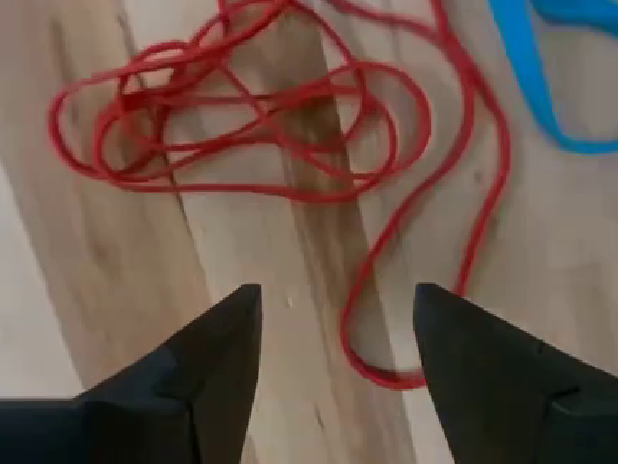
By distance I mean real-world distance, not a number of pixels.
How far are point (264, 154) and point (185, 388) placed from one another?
7.0cm

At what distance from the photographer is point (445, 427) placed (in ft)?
0.299

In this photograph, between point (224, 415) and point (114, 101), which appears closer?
point (224, 415)

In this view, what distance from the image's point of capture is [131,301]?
0.414ft

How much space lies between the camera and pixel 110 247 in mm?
123

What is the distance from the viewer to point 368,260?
0.122 meters

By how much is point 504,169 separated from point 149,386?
3.78 inches

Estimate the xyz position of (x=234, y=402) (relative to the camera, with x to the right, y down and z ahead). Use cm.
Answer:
(-1.3, 2.9, 7.9)

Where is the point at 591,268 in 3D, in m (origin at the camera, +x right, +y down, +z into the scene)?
(0.073, 0.009, 0.121)

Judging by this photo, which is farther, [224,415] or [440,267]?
[440,267]

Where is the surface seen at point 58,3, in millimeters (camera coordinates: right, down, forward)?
(-62, -56, 112)

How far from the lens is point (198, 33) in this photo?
111 mm

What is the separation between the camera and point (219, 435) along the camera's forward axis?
0.071 metres

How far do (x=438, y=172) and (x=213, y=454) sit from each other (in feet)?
0.270

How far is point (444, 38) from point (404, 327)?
7.4 centimetres

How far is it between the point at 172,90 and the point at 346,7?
0.047 metres

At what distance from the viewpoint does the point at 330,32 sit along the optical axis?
0.111 m

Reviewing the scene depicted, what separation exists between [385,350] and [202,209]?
0.202 ft

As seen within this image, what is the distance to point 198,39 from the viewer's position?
0.365 ft

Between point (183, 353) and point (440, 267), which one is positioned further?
point (440, 267)

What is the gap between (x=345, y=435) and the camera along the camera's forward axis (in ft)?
0.434
